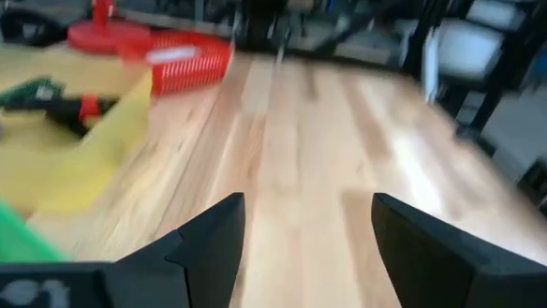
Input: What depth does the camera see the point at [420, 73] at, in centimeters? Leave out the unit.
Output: 69.1
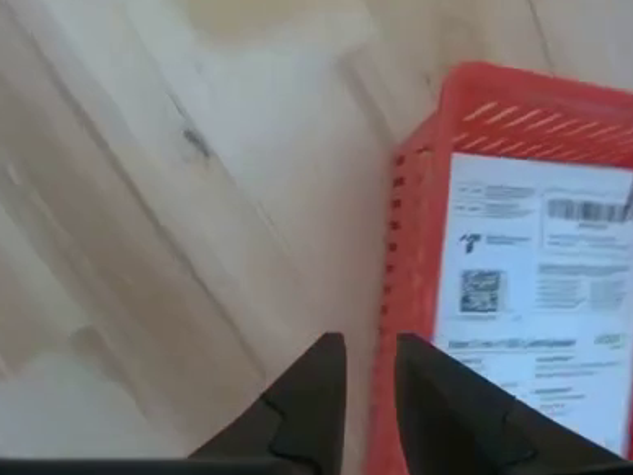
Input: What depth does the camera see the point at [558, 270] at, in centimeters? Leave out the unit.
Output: 16.4
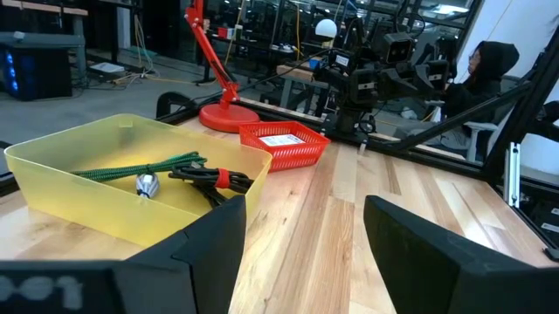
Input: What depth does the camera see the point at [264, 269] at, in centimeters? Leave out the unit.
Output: 29.9
